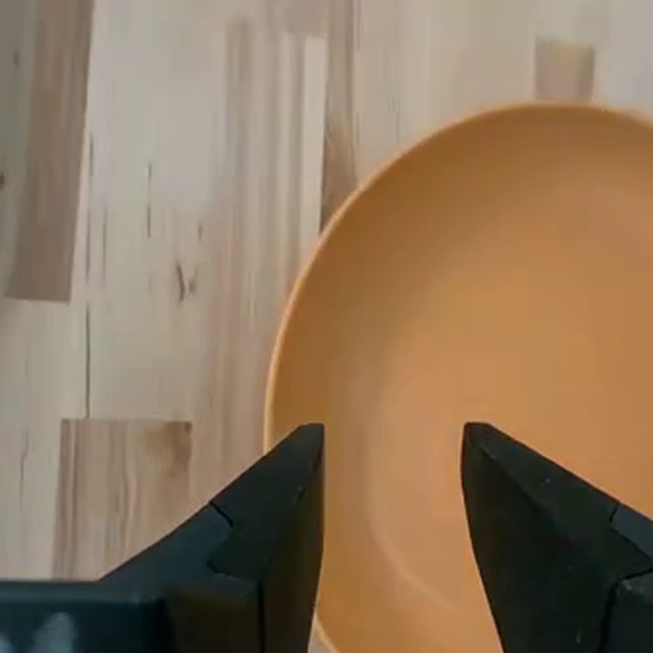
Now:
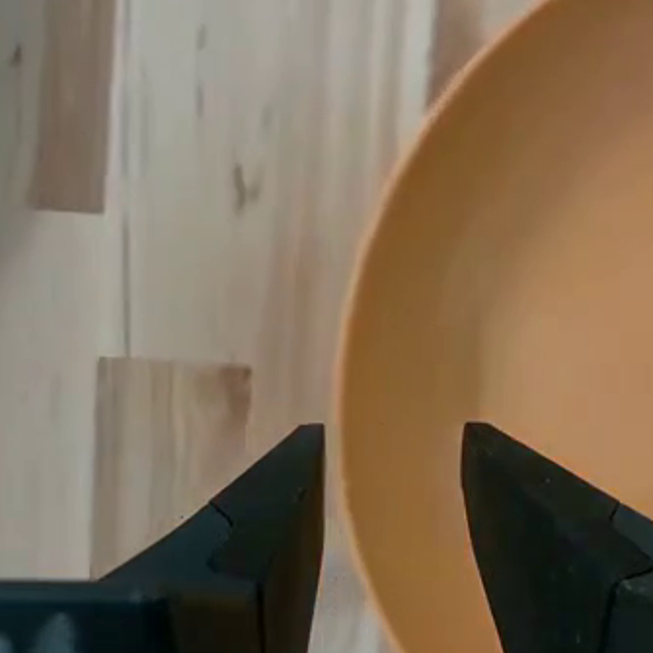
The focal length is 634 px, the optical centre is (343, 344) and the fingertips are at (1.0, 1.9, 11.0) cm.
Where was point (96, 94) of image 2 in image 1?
[66, 211]
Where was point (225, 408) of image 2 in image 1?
[169, 457]
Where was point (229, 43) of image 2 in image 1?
[171, 176]
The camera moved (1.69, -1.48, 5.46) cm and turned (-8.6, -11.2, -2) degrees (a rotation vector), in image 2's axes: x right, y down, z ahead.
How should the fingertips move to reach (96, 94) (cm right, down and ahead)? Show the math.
Same point in image 1: (66, 211)
Lens distortion: small
With the camera's turn undone = (66, 211) rotated by (8.6, 11.2, 2) degrees = (201, 112)
Shift in x = 201 - 96 = 105 px
Pixels from centre = 201 - 343 = -142 px
Depth = (focal length × move right - pixels from centre × move ahead) / shift = (634 × 1.69 - (-142) × 5.46) / 105 = (1071.46 - (-775.32)) / 105 = 1846.78 / 105 = 17.6 cm
Right of the camera = (x - centre x) × depth / focal length = (96 - 343) × 17.6 / 634 = -6.9 cm
Down from the camera = (y - centre y) × depth / focal length = (94 - 344) × 17.6 / 634 = -6.9 cm
From the fingertips = (right, down, depth) - fingertips = (-6.9, -6.9, 17.6) - (1.0, 1.9, 11.0) = (-7.9, -8.8, 6.6) cm
Between the fingers? no
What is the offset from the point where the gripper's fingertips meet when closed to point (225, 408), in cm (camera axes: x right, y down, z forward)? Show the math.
Same point in image 1: (169, 457)
Lens distortion: small
With the camera's turn undone = (169, 457) rotated by (8.6, 11.2, 2) degrees = (297, 355)
Shift in x = 297 - 225 = 72 px
Pixels from centre = 297 - 343 = -46 px
Depth = (focal length × move right - pixels from centre × move ahead) / shift = (634 × 1.69 - (-46) × 5.46) / 72 = (1071.46 - (-251.16)) / 72 = 1322.62 / 72 = 18.4 cm
Right of the camera = (x - centre x) × depth / focal length = (225 - 343) × 18.4 / 634 = -3.4 cm
Down from the camera = (y - centre y) × depth / focal length = (408 - 344) × 18.4 / 634 = 1.9 cm
From the fingertips = (right, down, depth) - fingertips = (-3.4, 1.9, 18.4) - (1.0, 1.9, 11.0) = (-4.4, 0.0, 7.4) cm
Between the fingers? no
